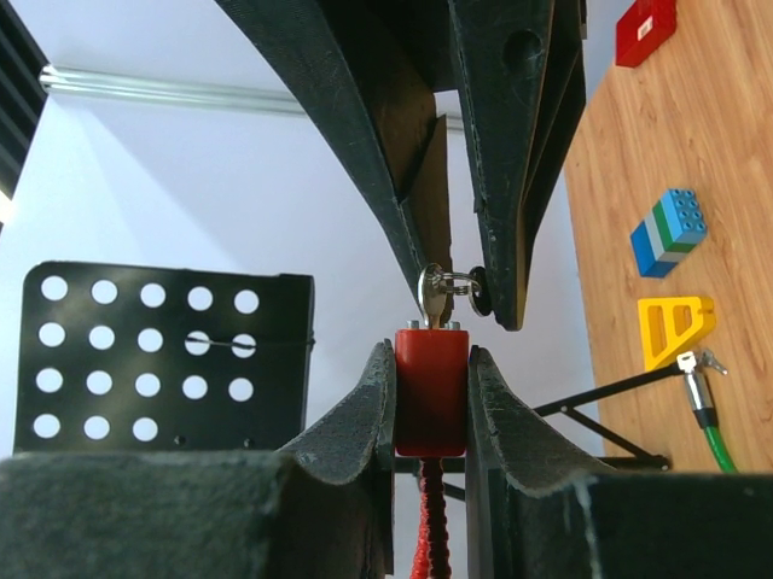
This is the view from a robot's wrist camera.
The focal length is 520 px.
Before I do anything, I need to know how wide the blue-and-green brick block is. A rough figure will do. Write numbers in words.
Sixty-eight millimetres
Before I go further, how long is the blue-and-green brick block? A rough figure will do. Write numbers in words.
One hundred one millimetres
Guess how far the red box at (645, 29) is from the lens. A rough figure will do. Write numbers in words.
Six hundred eighty-three millimetres
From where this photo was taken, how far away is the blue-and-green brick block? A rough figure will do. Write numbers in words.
Five hundred ninety-nine millimetres
